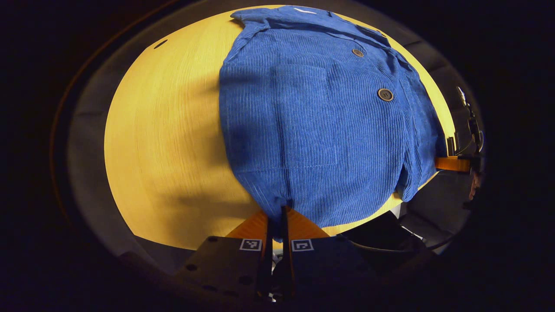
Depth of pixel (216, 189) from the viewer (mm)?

approx. 138 mm

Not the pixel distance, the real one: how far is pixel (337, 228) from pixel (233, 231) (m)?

approx. 0.137 m

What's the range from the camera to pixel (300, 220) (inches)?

approx. 4.2 in

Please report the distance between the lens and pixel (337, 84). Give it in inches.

approx. 5.0 in

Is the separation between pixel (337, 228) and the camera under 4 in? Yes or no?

no

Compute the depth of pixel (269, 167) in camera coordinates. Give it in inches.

approx. 5.3 in

